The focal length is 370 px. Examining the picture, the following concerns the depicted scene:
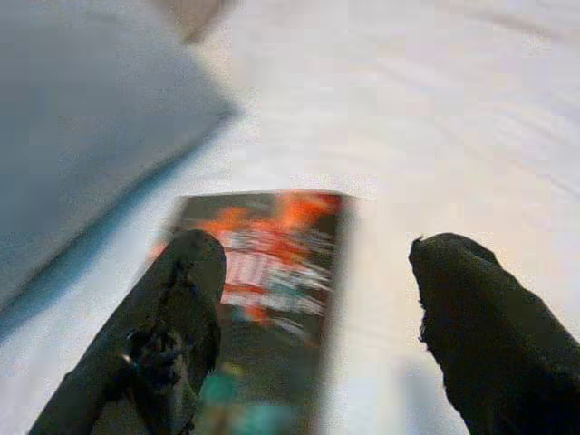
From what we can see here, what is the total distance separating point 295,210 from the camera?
267 millimetres

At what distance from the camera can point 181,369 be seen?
0.067 m

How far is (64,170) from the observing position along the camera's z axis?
244 millimetres

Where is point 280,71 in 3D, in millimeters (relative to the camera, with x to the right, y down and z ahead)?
(-13, -181, 457)

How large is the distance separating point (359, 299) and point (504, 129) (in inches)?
8.20

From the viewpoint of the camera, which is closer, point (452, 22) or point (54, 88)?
point (54, 88)

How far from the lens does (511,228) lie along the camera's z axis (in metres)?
0.249

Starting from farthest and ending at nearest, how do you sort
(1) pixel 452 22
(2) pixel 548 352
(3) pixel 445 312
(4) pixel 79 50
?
1. (1) pixel 452 22
2. (4) pixel 79 50
3. (3) pixel 445 312
4. (2) pixel 548 352

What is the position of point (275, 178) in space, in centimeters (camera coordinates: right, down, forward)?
(-1.3, -3.2, 32.5)

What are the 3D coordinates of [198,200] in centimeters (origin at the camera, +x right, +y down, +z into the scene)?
(-7.8, -1.3, 31.0)

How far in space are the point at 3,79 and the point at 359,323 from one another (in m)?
0.264

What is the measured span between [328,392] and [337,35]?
0.451 metres

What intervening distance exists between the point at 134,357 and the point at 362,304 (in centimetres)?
18.6

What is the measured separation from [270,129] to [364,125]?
3.75 inches

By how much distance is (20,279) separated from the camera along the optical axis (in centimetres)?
23.6

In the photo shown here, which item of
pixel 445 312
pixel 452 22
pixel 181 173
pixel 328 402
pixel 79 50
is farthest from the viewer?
pixel 452 22

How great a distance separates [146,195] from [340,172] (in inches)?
6.96

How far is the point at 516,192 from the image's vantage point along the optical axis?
268 millimetres

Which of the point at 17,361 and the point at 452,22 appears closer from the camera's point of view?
the point at 17,361

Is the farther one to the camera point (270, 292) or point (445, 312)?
point (270, 292)

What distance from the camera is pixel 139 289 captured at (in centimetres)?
7.2

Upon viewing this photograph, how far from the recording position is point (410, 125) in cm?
34.2

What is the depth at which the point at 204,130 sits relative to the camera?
331mm
